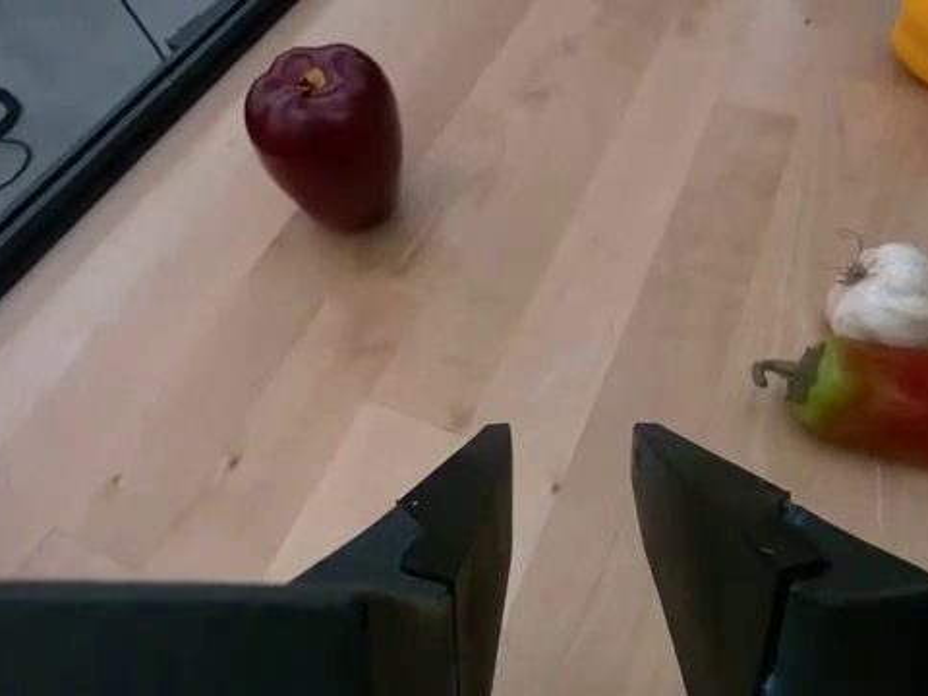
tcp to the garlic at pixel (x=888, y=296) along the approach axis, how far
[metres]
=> 0.145 m
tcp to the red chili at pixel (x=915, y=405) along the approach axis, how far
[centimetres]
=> 11.7 cm
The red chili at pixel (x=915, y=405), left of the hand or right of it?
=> right
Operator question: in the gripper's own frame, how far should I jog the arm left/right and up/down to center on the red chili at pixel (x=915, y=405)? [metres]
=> right by 0.140 m, down by 0.042 m
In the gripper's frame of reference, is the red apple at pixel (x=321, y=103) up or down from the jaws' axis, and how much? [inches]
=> up by 2.6 in
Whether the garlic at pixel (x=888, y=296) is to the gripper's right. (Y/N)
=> Y
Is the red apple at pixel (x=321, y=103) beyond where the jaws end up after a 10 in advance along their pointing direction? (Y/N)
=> N
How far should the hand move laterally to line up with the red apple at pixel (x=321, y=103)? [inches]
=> left by 3.6 in
